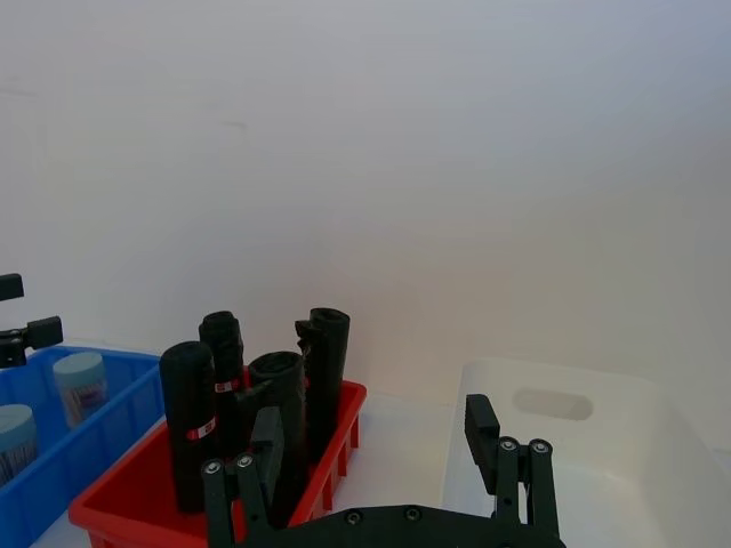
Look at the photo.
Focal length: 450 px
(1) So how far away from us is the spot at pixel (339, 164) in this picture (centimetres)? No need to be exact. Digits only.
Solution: 54
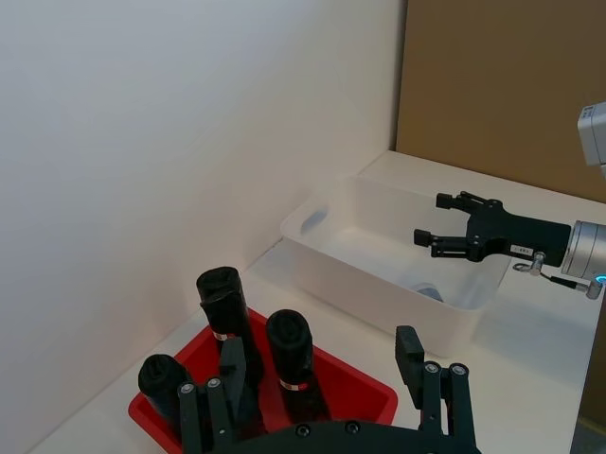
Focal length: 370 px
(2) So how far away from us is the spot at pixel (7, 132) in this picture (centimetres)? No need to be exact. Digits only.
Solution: 33
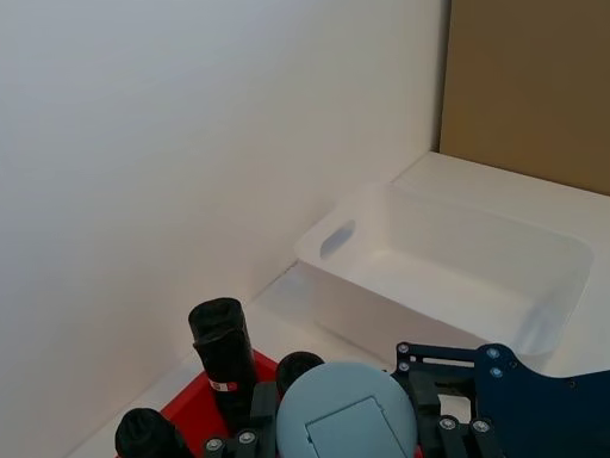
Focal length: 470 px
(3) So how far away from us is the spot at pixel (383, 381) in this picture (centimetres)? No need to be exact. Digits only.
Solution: 17
